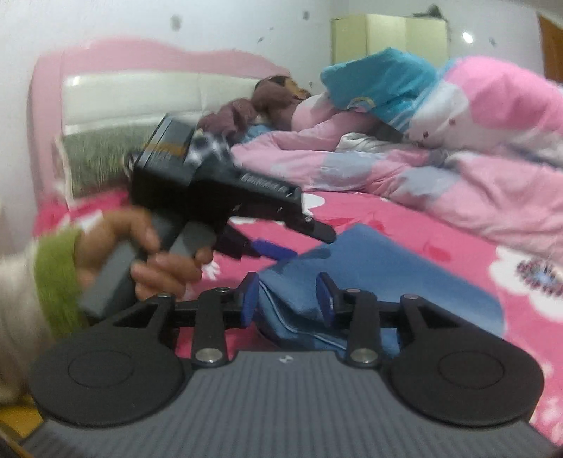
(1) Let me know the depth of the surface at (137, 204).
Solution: 20.5 cm
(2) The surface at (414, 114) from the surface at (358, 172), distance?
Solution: 24.4 cm
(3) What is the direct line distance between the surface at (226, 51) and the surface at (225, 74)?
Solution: 13.9 cm
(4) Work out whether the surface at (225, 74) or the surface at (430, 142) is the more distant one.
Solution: The surface at (225, 74)
